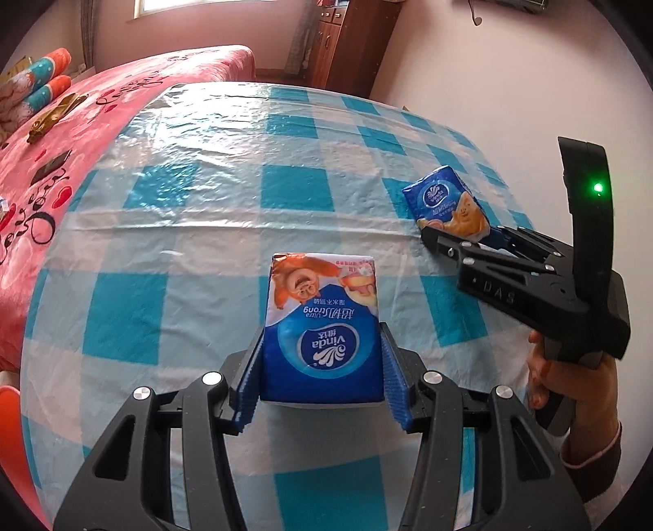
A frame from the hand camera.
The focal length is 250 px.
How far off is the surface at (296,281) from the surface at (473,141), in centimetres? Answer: 87.5 cm
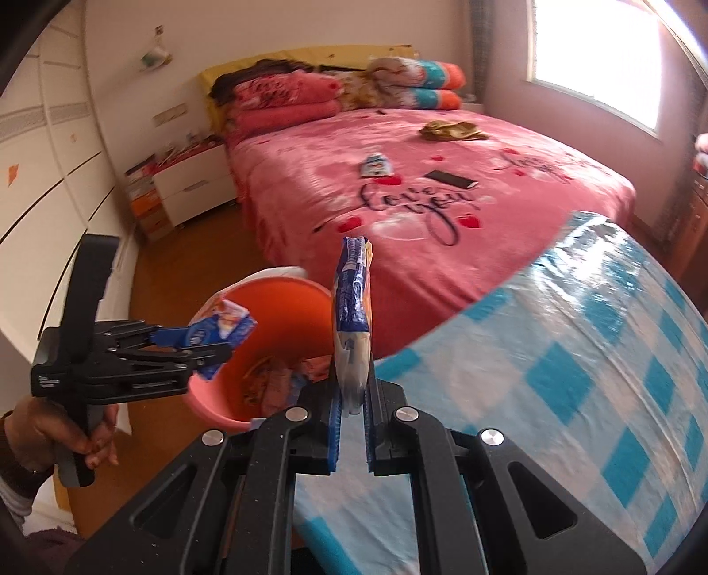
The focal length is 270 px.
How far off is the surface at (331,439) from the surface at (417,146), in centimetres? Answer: 103.8 cm
